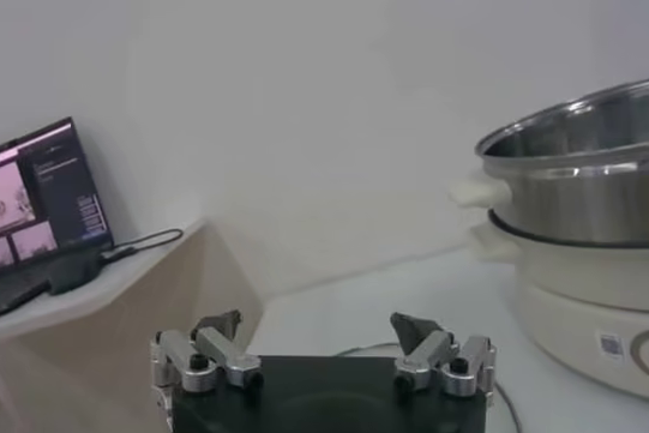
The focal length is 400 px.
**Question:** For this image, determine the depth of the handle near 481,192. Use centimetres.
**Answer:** Approximately 36.3 cm

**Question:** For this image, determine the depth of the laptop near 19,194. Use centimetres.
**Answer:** Approximately 76.1 cm

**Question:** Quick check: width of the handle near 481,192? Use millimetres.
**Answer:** Approximately 55 mm

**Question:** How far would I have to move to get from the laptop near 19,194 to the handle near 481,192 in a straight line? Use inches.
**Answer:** Approximately 32.3 in

